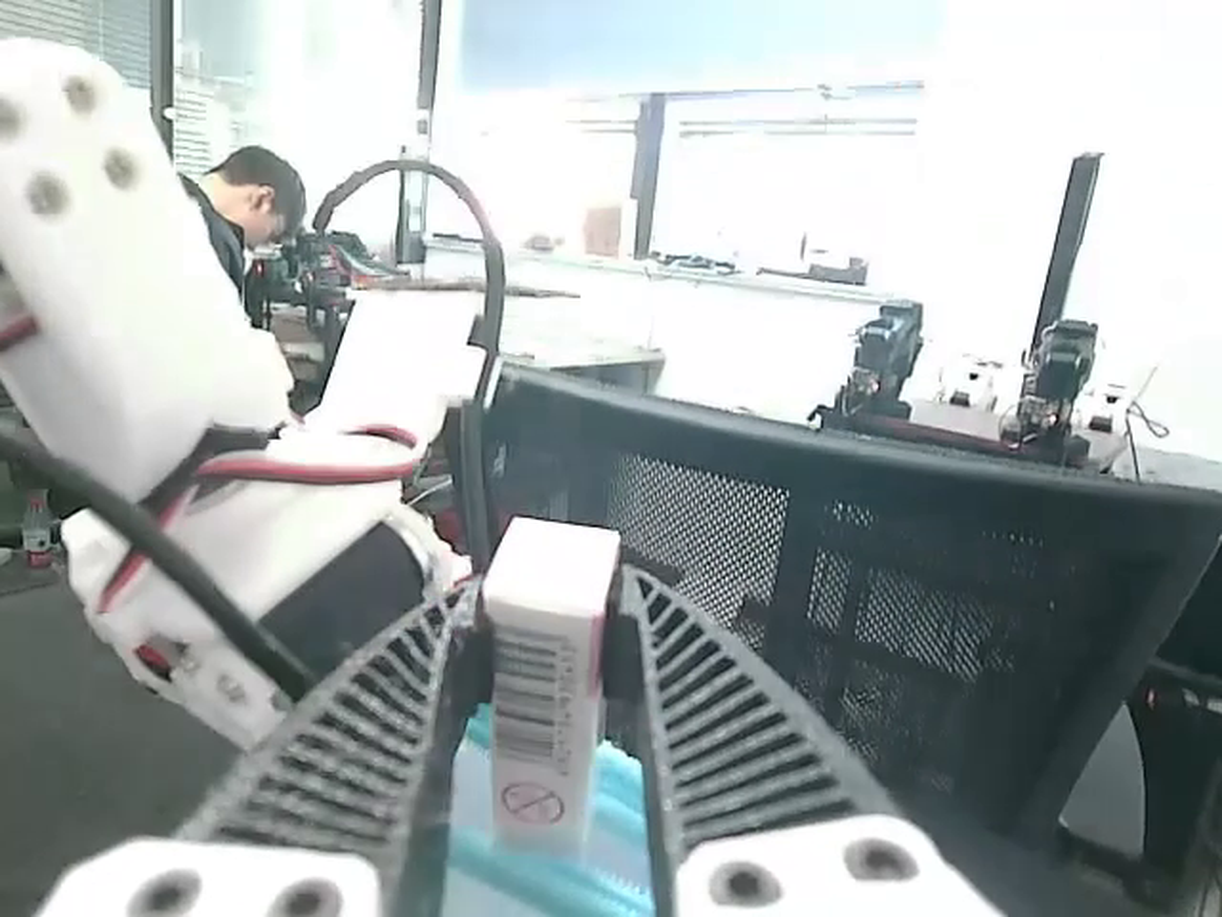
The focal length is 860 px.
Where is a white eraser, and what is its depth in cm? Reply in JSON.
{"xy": [548, 577], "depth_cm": 12.2}
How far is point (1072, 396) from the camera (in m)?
1.04
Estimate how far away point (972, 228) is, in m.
2.12
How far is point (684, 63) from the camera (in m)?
2.51
